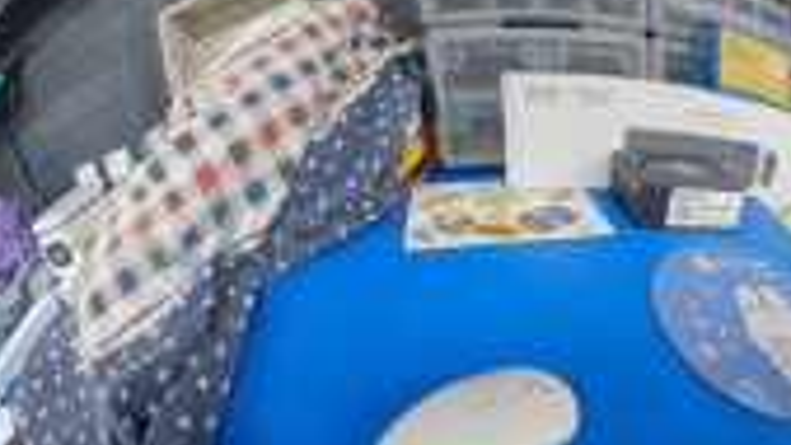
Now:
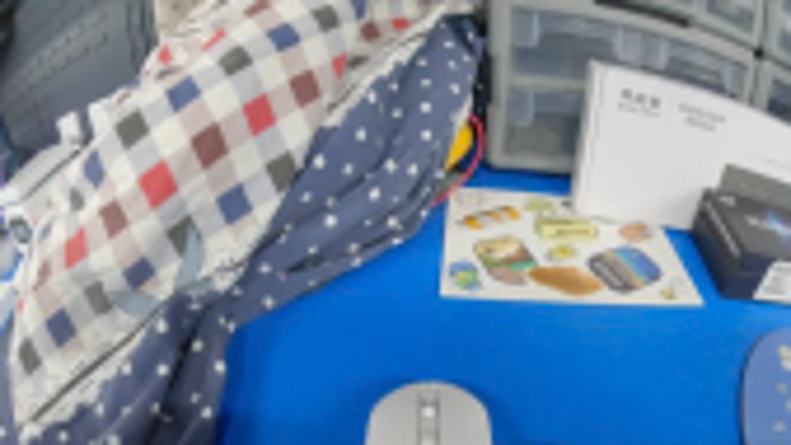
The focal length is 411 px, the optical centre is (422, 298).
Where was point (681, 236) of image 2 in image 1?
[601, 194]
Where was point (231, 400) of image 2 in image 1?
[254, 327]
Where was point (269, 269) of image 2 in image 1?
[281, 239]
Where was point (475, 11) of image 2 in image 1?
[415, 50]
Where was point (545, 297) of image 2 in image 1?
[482, 241]
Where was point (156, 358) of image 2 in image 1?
[203, 294]
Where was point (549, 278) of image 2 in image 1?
[486, 230]
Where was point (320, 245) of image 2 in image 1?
[316, 220]
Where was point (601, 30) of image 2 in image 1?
[511, 47]
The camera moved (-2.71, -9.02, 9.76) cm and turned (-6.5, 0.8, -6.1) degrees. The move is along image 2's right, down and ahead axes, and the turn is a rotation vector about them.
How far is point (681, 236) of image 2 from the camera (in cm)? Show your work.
In image 1: (601, 194)
Lens distortion: too large to triangulate
Depth by eye ≈ 33.3 cm
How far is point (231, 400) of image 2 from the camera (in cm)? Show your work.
In image 1: (254, 327)
Lens distortion: too large to triangulate
Depth by eye ≈ 22.5 cm
